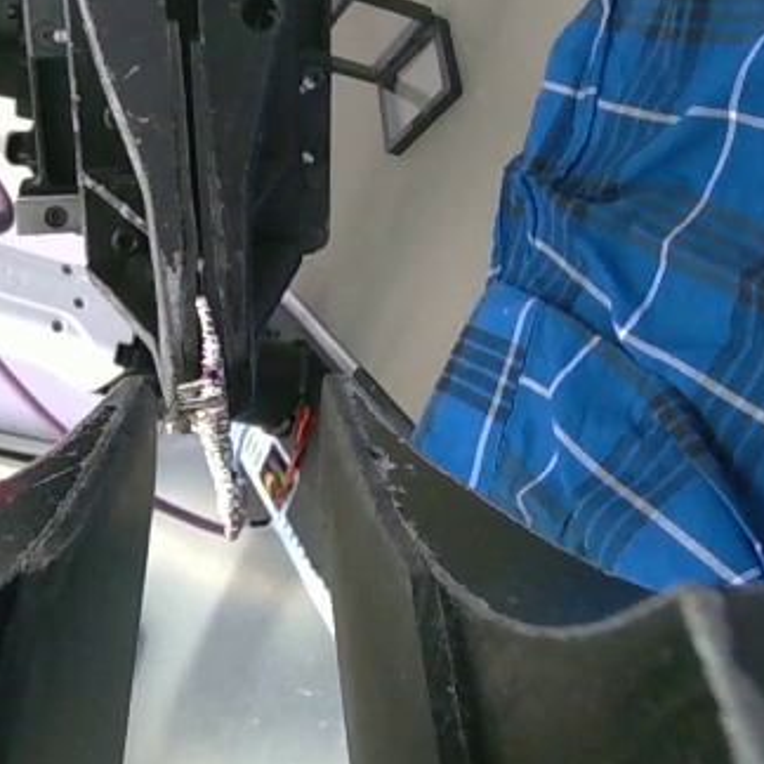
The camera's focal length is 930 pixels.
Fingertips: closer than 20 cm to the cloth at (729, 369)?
nope
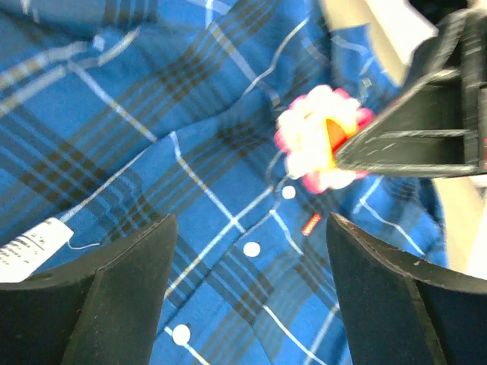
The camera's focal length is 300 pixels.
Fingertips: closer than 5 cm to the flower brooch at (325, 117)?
nope
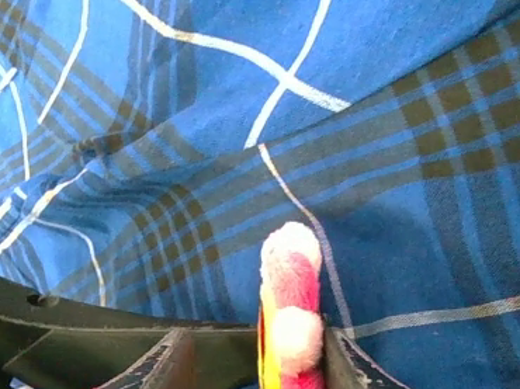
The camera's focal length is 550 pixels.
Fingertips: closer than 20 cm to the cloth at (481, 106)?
yep
